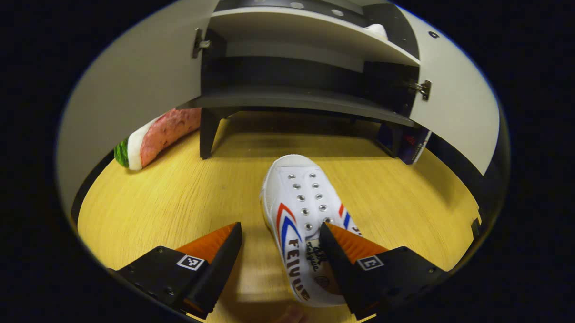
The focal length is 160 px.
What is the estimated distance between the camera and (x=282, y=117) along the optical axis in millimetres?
460

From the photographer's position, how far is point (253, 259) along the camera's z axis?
0.402 ft

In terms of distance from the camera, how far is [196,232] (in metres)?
0.134

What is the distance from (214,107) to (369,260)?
270 mm

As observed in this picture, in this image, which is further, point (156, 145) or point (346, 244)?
point (156, 145)

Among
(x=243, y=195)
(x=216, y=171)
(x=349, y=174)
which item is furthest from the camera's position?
(x=349, y=174)

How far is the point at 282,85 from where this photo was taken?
0.385 meters

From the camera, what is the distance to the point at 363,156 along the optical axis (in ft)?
1.035

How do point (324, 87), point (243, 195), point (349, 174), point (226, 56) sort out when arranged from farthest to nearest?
1. point (324, 87)
2. point (226, 56)
3. point (349, 174)
4. point (243, 195)

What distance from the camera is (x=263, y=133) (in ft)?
1.145

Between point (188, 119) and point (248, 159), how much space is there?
188 millimetres

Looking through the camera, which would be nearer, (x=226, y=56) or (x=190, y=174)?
(x=190, y=174)

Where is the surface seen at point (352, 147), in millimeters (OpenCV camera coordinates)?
(156, -38, 342)

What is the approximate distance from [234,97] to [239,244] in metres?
0.212

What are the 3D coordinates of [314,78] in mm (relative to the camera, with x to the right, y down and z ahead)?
(87, -298, 413)

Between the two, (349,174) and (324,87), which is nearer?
(349,174)

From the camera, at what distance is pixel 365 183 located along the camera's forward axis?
0.784 ft

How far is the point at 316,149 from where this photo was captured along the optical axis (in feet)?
1.032

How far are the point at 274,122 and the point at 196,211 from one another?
13.32 inches

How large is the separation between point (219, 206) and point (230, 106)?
0.547ft

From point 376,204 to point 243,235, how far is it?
196 mm

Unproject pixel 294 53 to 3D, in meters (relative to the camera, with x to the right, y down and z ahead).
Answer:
(0.026, -0.372, 0.349)

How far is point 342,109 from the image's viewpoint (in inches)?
9.10
